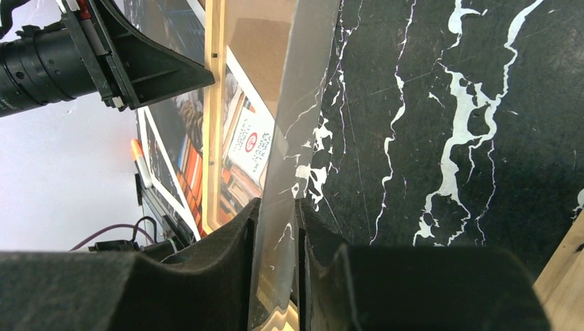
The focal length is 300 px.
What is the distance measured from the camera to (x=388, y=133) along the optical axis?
0.581 ft

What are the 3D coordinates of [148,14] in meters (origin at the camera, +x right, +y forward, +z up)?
(-0.234, 0.481, 0.250)

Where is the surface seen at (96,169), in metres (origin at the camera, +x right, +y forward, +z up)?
(-0.470, 0.711, -0.003)

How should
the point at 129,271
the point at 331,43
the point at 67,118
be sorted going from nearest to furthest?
the point at 129,271 → the point at 331,43 → the point at 67,118

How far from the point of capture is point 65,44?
0.250 metres

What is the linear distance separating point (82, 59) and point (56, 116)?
19.37 inches

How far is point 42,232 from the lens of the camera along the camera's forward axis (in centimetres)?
68.6

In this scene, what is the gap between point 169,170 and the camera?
54.9cm

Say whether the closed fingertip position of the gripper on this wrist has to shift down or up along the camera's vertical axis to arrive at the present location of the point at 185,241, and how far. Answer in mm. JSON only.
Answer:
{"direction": "down", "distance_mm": 115}

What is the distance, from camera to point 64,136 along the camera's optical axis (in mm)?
643

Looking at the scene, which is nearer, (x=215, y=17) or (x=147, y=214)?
(x=215, y=17)

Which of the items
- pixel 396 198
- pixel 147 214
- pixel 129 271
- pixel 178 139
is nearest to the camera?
pixel 129 271

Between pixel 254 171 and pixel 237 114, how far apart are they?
6.2 cm

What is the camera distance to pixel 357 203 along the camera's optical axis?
0.206 m

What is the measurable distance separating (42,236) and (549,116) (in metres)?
0.911

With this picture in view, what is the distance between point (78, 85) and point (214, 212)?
0.677ft

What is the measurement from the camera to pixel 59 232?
0.709m

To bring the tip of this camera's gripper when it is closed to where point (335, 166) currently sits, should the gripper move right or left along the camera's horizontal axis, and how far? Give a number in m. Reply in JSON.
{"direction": "right", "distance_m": 0.039}

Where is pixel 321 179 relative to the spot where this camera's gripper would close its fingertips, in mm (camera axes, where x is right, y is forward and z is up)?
(30, 80, 9)

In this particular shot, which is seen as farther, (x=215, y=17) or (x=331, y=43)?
(x=215, y=17)

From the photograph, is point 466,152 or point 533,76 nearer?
point 533,76

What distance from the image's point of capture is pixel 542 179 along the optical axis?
0.406ft

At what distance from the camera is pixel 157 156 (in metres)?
0.596

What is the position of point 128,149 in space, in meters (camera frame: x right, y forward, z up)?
(-0.405, 0.733, 0.048)

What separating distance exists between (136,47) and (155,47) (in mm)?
16

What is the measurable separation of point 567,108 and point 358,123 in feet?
0.334

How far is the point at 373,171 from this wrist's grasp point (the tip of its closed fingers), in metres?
0.074
